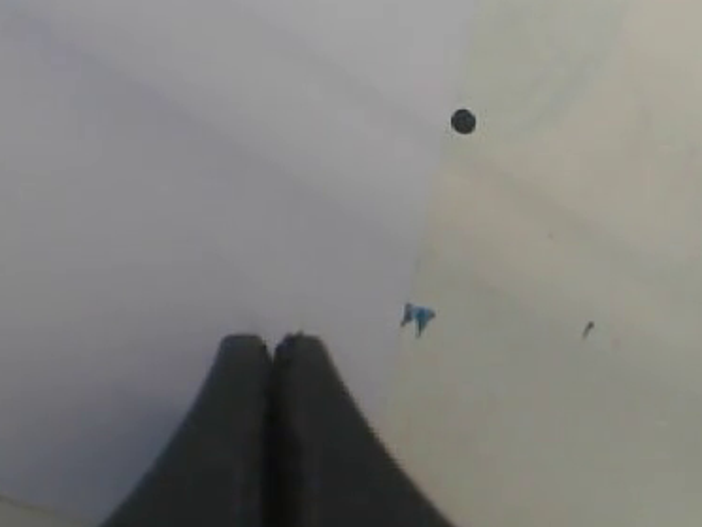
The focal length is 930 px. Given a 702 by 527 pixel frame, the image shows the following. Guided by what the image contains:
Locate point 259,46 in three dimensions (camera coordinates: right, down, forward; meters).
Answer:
(-0.013, -0.032, 0.135)

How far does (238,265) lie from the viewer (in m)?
0.128

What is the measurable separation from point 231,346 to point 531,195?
0.057 m

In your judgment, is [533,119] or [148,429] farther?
[533,119]

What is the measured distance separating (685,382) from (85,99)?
9.7cm

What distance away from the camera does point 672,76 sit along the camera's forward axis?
0.158 metres

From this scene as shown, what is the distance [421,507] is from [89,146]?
0.068m

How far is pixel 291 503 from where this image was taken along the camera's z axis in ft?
0.283

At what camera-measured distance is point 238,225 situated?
5.06 inches

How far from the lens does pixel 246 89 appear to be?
13.3cm

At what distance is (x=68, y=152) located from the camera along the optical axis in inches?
4.83

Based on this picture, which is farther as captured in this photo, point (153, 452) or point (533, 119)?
point (533, 119)

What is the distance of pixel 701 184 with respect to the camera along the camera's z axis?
6.13 inches

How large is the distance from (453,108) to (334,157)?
2.2 centimetres

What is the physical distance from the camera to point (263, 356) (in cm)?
11.0

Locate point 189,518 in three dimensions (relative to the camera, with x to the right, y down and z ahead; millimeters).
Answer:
(-13, 21, 78)

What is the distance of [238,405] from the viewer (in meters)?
0.097

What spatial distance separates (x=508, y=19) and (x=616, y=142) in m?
0.026

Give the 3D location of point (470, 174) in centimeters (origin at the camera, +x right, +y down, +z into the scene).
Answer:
(1.8, -1.3, 14.2)

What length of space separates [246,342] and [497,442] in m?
0.042
